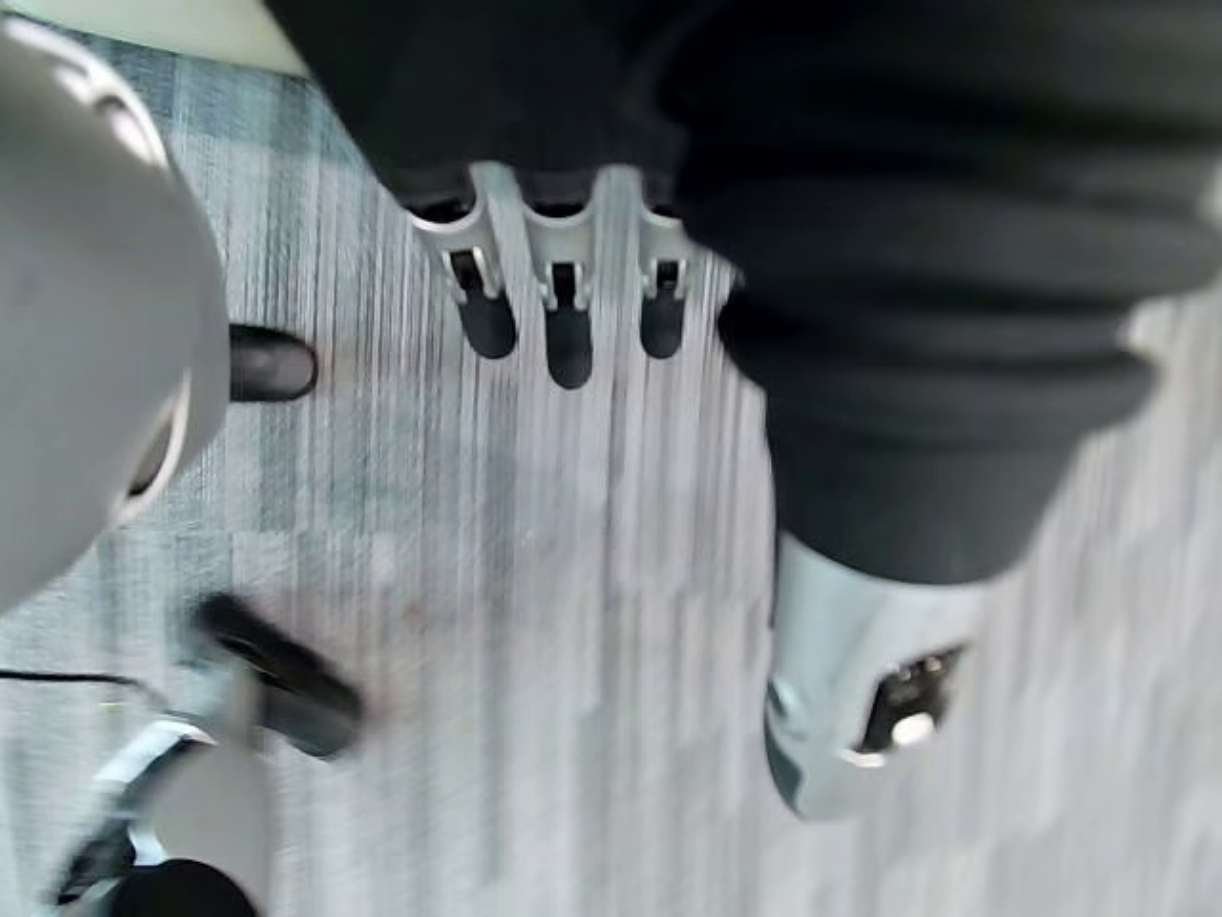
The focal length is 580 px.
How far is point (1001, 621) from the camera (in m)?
0.875
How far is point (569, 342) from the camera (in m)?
0.189
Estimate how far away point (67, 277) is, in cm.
16.0
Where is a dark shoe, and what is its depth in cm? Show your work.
Position in the image: (273, 363)
Edges: (273, 329), (273, 400)
Apparent span = 400 - 329 = 71 px
Real span ≈ 6.3 cm
Depth = focal length · real span / apparent span = 580 · 6.3 / 71 = 51.5 cm
